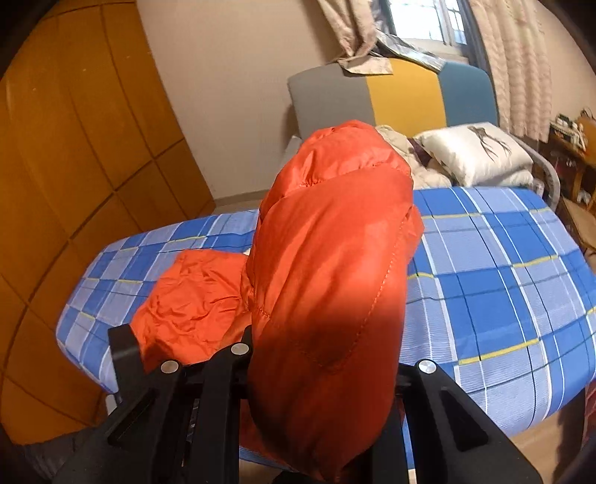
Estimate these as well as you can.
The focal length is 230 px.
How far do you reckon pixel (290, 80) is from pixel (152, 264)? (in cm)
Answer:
104.2 cm.
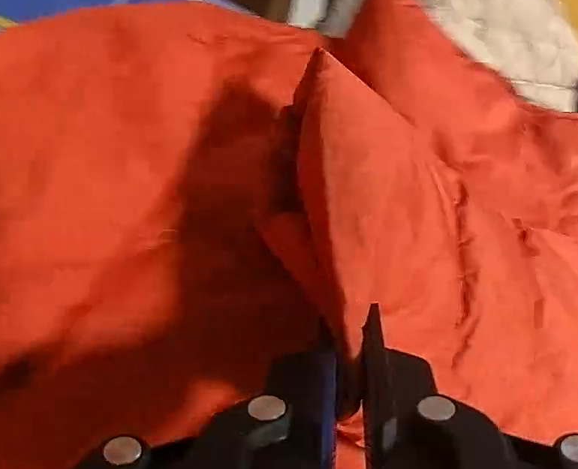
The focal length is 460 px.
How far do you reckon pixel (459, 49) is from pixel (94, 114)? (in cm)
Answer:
21.3 cm.
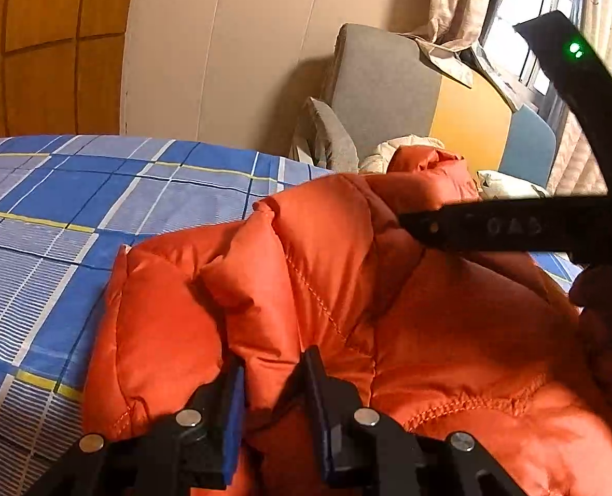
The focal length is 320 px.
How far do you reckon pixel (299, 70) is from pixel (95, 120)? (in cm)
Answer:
90.7 cm.
